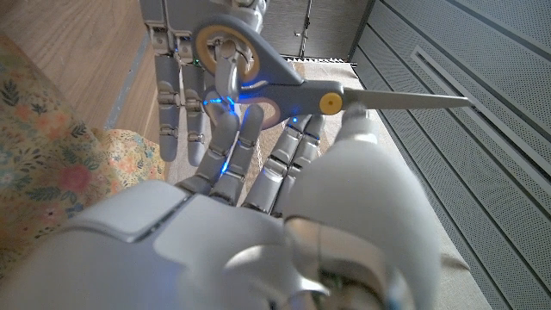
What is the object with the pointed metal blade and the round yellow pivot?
A pair of scissors

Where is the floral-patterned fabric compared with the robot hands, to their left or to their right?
The floral fabric is to the left of the robot hands.

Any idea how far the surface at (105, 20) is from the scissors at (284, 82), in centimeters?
38.8

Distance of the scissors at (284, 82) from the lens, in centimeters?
14.0

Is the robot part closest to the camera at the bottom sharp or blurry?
Somewhat blurry

